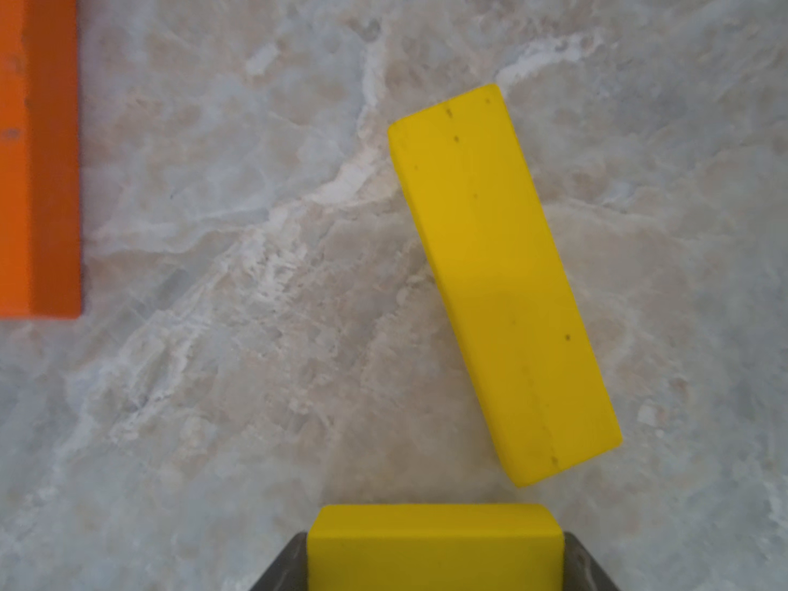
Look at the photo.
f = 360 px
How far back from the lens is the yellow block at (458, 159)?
9.0 cm, roughly.

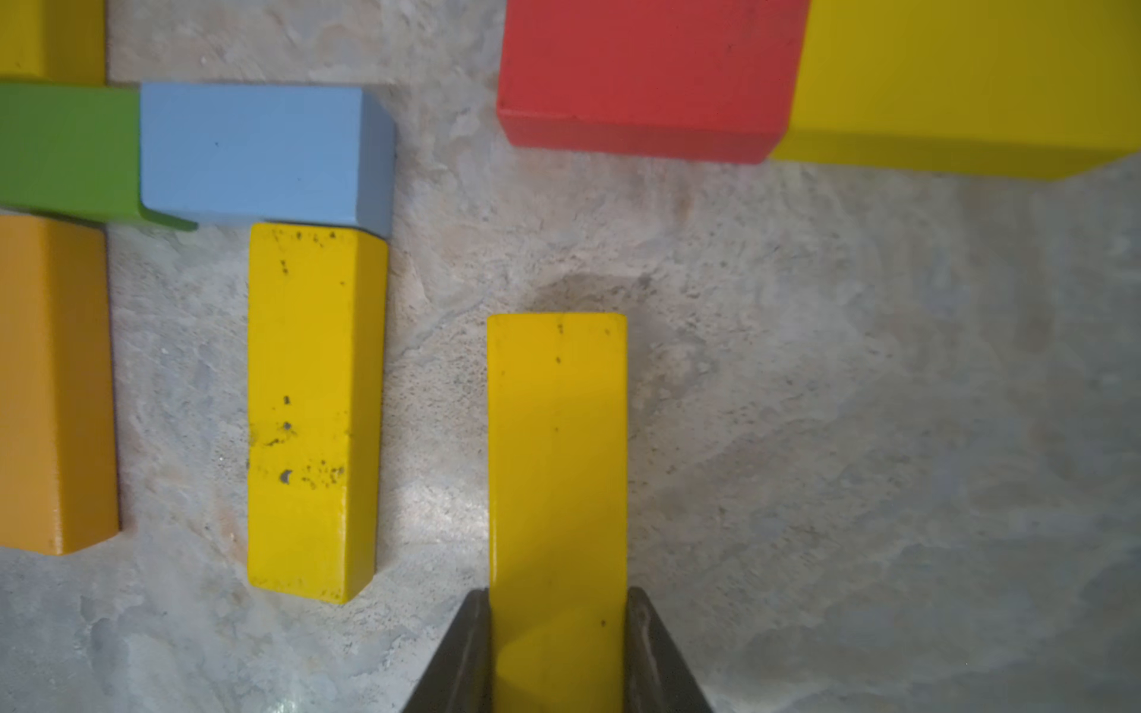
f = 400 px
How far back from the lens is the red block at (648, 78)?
8.4 cm, roughly.

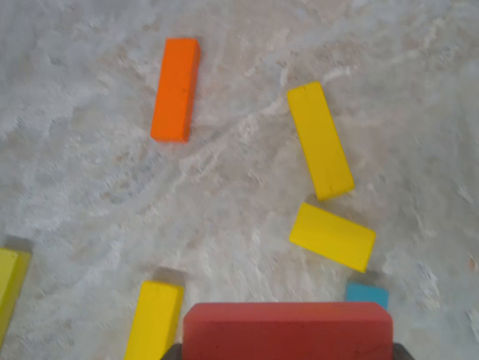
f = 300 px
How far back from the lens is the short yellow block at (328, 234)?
23.4 cm, roughly.

